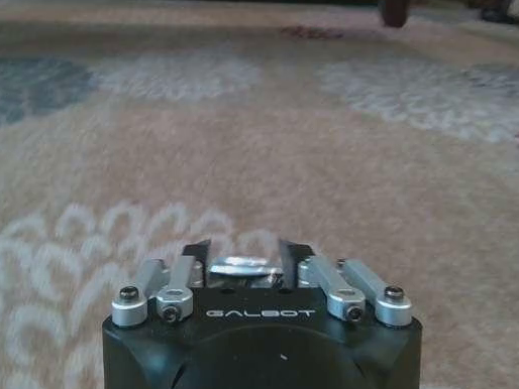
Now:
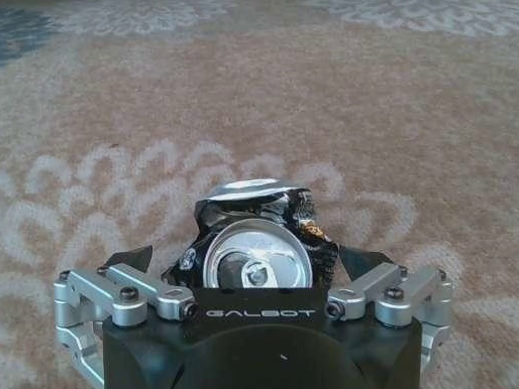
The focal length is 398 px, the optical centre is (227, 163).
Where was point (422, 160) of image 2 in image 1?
[397, 253]
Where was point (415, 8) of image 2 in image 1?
[419, 104]
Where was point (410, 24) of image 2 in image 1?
[412, 120]
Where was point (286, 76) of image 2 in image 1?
[292, 157]
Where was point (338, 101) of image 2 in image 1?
[334, 187]
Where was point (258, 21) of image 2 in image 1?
[276, 100]
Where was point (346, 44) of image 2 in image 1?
[351, 133]
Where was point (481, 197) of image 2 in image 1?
[441, 293]
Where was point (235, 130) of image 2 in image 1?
[239, 203]
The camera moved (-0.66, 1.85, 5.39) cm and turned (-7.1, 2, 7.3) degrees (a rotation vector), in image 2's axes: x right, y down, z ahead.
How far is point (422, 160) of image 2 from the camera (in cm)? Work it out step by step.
Same point in image 1: (397, 253)
Lens distortion: small
With the camera's turn undone = (397, 253) rotated by (7.1, -2, -7.3) degrees = (385, 181)
Shift in x = 385 - 422 = -37 px
Pixels from centre = 385 - 227 = 158 px
Depth = (focal length * move right - pixels from centre * move ahead) / shift = (398 * (-0.66) - 158 * 5.39) / (-37) = (-262.68 - 851.62) / (-37) = -1114.3 / (-37) = 30.1 cm
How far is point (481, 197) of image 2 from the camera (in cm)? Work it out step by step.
Same point in image 1: (441, 293)
Lens distortion: small
With the camera's turn undone = (441, 293) rotated by (7.1, -2, -7.3) degrees = (429, 213)
Shift in x = 429 - 481 = -52 px
Pixels from centre = 429 - 227 = 202 px
Depth = (focal length * move right - pixels from centre * move ahead) / shift = (398 * (-0.66) - 202 * 5.39) / (-52) = (-262.68 - 1088.78) / (-52) = -1351.46 / (-52) = 26.0 cm
